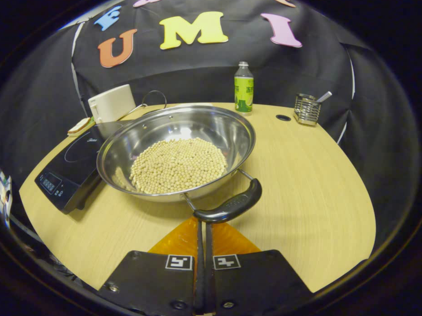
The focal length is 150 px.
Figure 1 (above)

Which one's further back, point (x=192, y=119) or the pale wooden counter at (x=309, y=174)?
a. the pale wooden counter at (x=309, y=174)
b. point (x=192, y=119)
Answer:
b.
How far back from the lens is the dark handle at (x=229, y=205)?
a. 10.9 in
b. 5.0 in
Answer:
b.
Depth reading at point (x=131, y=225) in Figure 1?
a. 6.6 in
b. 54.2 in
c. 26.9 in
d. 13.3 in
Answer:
a.
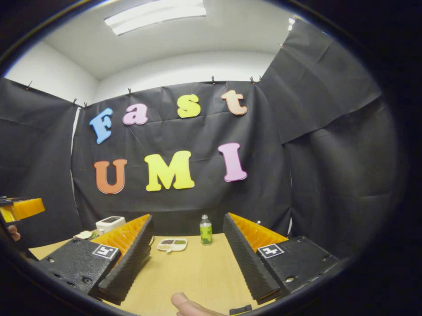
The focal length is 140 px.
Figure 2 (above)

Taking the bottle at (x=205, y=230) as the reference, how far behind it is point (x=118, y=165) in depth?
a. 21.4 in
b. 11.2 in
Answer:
b.
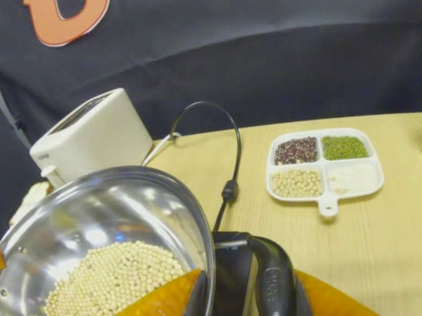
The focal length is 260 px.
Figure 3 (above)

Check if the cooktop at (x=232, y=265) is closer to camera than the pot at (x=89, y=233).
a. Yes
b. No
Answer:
a.
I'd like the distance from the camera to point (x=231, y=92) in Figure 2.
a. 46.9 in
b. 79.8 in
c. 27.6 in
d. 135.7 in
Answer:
a.
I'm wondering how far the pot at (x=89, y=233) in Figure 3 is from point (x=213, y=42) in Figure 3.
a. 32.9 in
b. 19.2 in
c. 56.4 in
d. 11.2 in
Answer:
b.
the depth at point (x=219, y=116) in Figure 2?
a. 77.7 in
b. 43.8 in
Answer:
b.
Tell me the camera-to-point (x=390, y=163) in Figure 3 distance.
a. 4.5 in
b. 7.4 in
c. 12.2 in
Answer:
c.
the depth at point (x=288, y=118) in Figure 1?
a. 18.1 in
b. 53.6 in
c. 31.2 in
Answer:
a.
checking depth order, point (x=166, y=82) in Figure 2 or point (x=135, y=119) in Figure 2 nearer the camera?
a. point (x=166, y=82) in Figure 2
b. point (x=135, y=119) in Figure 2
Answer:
b.
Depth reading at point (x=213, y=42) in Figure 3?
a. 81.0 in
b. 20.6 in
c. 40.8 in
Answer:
b.
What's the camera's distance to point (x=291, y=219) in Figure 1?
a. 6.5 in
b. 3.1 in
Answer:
a.
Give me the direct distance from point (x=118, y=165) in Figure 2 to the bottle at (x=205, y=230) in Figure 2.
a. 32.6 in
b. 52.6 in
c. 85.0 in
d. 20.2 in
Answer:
a.
